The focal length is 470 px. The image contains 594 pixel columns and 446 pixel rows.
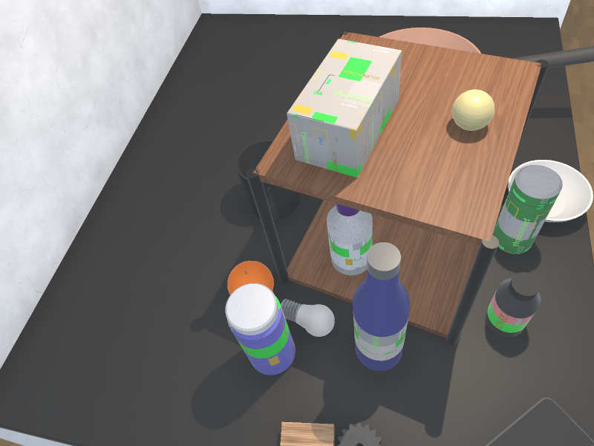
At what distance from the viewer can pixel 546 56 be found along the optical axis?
27.31 inches

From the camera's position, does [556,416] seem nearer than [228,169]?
Yes

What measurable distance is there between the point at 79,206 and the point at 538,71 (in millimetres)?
694

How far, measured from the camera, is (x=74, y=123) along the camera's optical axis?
0.74 meters

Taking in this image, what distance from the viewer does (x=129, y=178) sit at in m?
0.84

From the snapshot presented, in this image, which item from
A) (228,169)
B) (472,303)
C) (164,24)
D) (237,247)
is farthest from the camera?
(164,24)

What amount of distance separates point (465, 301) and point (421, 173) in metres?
0.15

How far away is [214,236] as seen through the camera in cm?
74.1

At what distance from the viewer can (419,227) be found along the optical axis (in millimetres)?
440

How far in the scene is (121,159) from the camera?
86.8cm

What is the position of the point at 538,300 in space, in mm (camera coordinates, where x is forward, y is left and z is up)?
(540, -278, -89)

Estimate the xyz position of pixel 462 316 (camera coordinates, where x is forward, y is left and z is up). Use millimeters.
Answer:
(525, -185, -104)

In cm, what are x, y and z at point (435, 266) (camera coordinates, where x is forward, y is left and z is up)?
(65.2, -19.2, -6.0)

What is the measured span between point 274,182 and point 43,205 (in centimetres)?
41.3

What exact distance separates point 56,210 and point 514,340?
68.1 cm

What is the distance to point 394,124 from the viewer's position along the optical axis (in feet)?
1.67

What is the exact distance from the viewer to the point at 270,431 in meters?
0.57

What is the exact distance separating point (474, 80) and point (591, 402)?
0.39 metres

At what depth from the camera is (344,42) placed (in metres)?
0.49

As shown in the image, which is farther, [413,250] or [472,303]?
[413,250]

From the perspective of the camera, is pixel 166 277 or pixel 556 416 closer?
pixel 556 416

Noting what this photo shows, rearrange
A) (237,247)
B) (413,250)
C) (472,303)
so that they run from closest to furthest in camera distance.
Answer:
(472,303) → (413,250) → (237,247)

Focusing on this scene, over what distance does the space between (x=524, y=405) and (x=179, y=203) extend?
577mm
